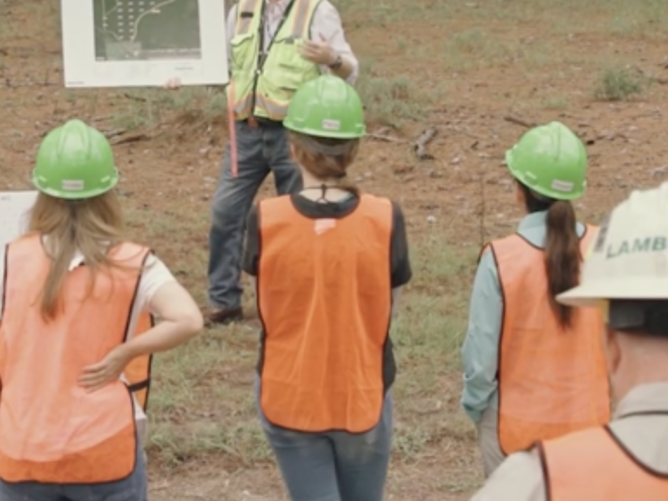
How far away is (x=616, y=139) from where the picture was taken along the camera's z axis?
12.9m

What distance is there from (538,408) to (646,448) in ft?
7.99

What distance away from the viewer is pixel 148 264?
4.29m

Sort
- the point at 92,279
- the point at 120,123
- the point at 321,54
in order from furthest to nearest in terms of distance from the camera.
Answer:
the point at 120,123
the point at 321,54
the point at 92,279

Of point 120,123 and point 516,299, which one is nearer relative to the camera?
point 516,299

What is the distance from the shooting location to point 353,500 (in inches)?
195

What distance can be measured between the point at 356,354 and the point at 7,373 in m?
1.05

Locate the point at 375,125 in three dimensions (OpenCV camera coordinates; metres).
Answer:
(0.35, -1.05, 13.41)

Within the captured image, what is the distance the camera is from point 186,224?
10.8 m

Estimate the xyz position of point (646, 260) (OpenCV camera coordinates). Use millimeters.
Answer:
(441, 13, 2293)

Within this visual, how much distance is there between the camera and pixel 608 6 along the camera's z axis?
2160 cm

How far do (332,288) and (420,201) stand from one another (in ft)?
22.0

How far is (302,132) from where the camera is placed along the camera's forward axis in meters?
4.73

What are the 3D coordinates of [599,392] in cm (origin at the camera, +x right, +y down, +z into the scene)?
(76, 40, 465)

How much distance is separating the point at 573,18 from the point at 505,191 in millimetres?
9353

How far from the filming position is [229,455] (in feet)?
23.9

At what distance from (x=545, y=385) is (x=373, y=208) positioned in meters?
0.71

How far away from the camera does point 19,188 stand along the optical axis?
11674mm

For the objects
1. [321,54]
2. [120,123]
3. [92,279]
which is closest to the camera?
[92,279]

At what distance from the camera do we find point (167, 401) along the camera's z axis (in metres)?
7.77

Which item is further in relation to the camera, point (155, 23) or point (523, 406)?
point (155, 23)

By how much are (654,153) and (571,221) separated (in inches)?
325

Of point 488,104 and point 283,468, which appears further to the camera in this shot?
point 488,104
